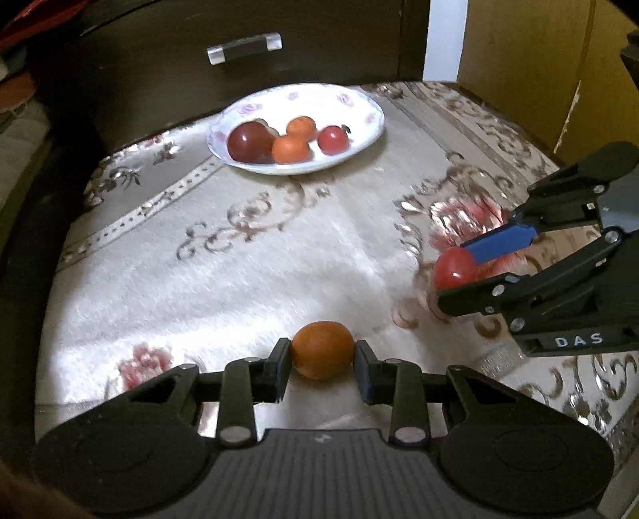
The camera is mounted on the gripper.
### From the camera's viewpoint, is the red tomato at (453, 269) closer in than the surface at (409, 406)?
Nope.

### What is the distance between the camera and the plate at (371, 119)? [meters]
It's about 0.273 meters away.

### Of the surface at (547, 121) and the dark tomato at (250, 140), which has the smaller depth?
The dark tomato at (250, 140) sits closer.

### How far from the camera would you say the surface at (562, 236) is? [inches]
Around 7.9 inches.

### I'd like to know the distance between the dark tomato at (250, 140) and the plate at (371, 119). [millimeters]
I get 127 millimeters.

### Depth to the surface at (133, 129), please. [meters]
It's roughly 0.306 meters from the lens.

